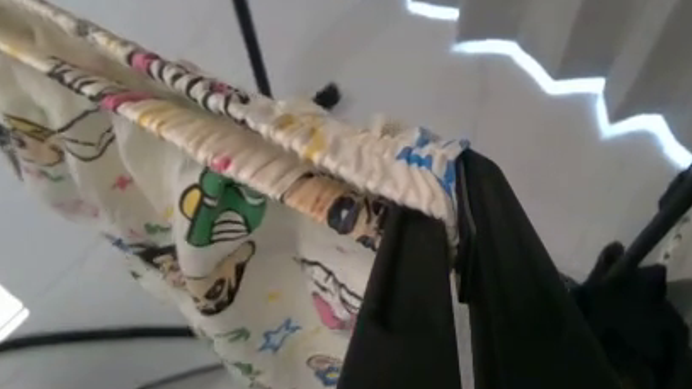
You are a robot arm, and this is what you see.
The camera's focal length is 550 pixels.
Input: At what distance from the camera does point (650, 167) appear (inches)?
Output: 45.1
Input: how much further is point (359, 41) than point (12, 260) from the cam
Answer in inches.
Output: 10.2
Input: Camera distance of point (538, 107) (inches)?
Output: 49.0
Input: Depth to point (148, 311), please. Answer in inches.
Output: 41.4
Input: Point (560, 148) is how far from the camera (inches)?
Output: 47.1
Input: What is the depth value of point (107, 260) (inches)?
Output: 43.8
